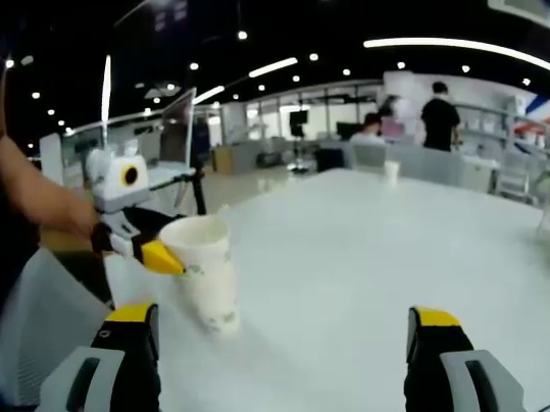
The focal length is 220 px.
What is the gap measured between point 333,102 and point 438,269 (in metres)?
5.874

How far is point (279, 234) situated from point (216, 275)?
311 mm

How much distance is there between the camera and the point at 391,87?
3769mm

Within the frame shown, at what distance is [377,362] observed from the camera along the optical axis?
0.563ft

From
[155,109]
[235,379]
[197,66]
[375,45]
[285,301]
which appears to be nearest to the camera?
[235,379]

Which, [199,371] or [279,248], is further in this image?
[279,248]

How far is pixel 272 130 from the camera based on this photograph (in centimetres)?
581.3

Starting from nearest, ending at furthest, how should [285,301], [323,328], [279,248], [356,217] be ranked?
[323,328]
[285,301]
[279,248]
[356,217]

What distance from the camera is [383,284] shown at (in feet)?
0.974

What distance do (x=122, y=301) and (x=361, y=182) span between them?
0.946m

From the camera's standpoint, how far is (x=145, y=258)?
0.608 ft

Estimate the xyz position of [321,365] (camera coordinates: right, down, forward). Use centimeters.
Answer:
(5.0, 17.4, 18.4)

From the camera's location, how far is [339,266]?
359mm

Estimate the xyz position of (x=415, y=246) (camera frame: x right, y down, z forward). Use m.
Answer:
(0.297, 0.083, 0.381)

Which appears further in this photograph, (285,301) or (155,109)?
(155,109)

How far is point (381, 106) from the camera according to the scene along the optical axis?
2.656 meters

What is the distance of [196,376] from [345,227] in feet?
1.449

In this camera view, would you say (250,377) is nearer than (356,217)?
Yes

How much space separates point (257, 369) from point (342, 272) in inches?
8.52

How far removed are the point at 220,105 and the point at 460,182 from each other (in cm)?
622.4

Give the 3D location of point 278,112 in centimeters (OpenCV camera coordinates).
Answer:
(7.6, -265.9, 574.2)

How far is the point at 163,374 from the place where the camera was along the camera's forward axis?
6.64 inches

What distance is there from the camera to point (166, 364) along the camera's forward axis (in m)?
0.184
